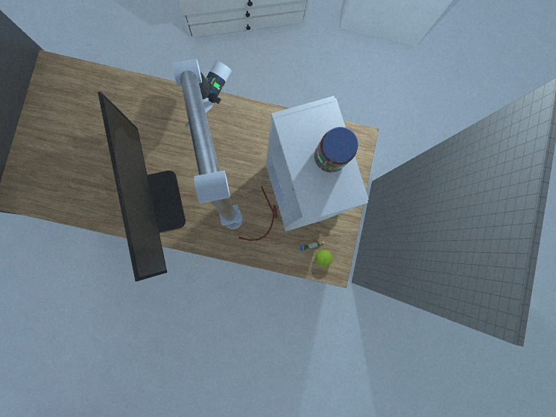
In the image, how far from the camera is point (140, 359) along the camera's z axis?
219.2 cm

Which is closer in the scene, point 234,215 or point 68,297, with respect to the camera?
point 234,215

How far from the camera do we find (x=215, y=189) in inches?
29.71

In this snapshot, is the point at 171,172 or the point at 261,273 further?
the point at 261,273

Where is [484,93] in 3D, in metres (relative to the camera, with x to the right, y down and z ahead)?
(1.334, -0.743, 2.480)

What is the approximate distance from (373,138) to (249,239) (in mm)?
614

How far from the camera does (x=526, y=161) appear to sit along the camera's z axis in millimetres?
965

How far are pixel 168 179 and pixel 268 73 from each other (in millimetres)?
1311

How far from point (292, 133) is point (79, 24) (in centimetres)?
220.8

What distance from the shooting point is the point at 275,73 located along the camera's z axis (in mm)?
2414

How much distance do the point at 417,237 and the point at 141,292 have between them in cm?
159.6

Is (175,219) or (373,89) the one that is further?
(373,89)

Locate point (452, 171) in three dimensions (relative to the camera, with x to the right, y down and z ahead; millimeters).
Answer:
(615, -129, 1343)

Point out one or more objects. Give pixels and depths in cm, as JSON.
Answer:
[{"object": "monitor", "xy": [140, 195], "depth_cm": 116.1}, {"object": "jar", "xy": [336, 149], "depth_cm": 76.1}]

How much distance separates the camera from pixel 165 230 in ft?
4.513

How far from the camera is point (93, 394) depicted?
2157mm

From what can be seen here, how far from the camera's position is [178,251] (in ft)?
7.438

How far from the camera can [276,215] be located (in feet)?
4.622
